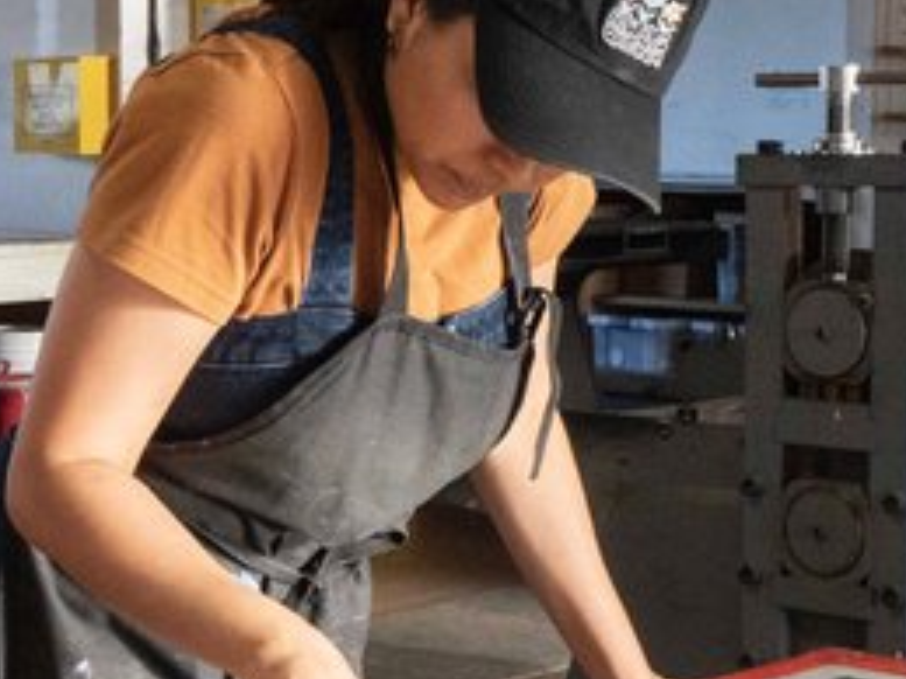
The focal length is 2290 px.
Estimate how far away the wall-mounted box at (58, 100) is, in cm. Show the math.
Edges: (67, 54), (67, 159)
Real size ≈ 26.7 cm
Size in the image = 159 − 54 = 105 px
Distance from the camera = focal length × real size ÷ size in the image = 2290 × 26.7 ÷ 105 = 582.3 cm
